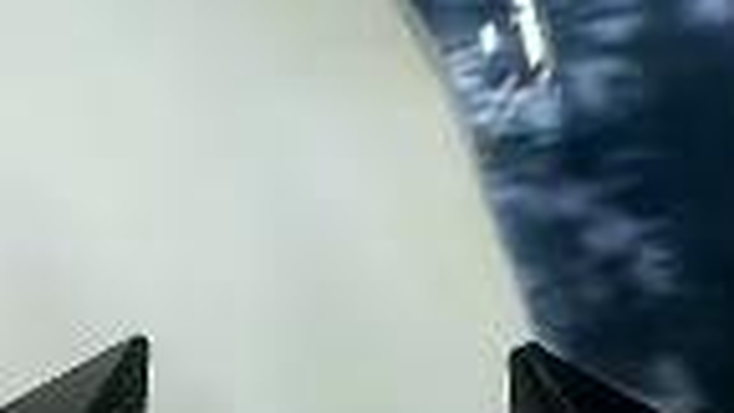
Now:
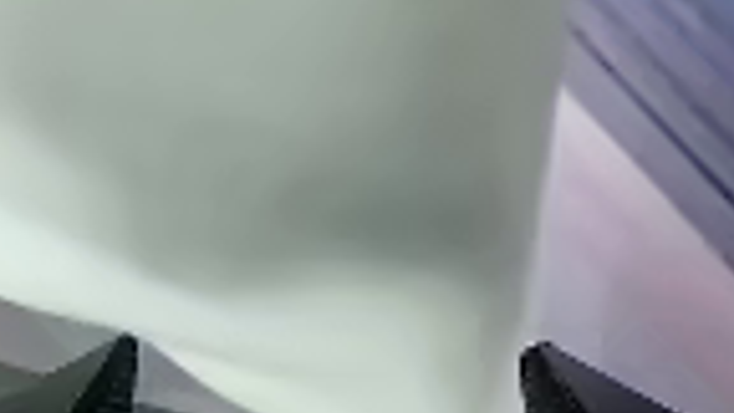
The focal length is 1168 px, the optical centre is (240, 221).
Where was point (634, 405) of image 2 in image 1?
on the gripper
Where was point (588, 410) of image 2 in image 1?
on the gripper
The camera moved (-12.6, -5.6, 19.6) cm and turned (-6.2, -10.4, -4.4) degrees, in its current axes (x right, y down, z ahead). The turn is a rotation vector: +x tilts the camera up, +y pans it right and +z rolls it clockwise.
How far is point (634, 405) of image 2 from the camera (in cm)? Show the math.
Same point in image 1: it moves with the camera, so can't triangulate
Depth ≈ 14.8 cm
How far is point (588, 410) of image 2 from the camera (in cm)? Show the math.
Same point in image 1: it moves with the camera, so can't triangulate
Depth ≈ 14.8 cm
